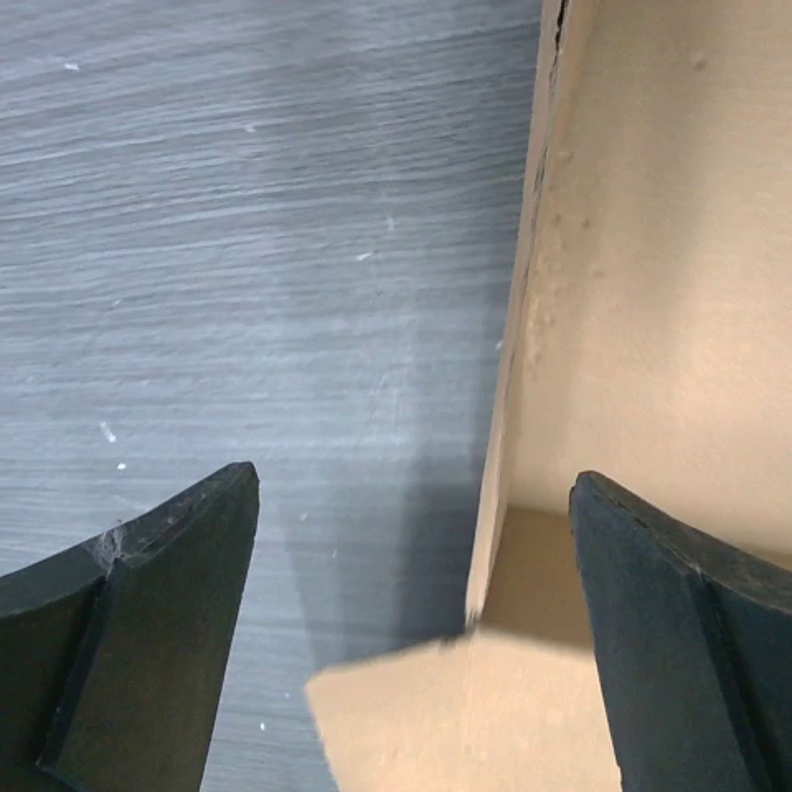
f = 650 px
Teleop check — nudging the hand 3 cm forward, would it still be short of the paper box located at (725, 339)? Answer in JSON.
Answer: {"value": true}
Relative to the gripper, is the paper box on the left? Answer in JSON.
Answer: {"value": false}
